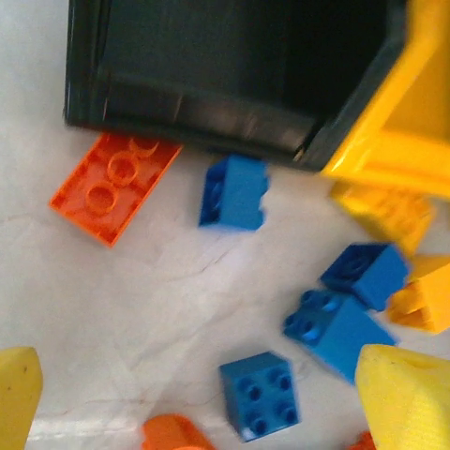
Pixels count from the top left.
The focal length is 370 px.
**In the camera image, which one lacks the other on its right side: the orange lego at (112, 182) or the blue brick at (258, 382)?**
The blue brick.

**If the aim is to nudge the blue brick at (258, 382) so it ends up nearer the orange lego at (112, 182), should the gripper contact the blue brick at (258, 382) on its left or right side from the camera's perspective?**
Right.

